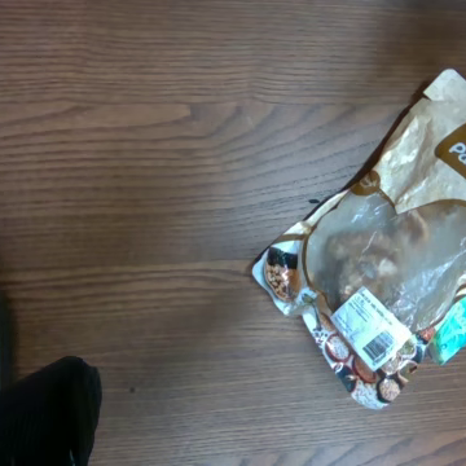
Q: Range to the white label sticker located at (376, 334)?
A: 29.1 cm
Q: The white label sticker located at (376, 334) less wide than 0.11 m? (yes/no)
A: yes
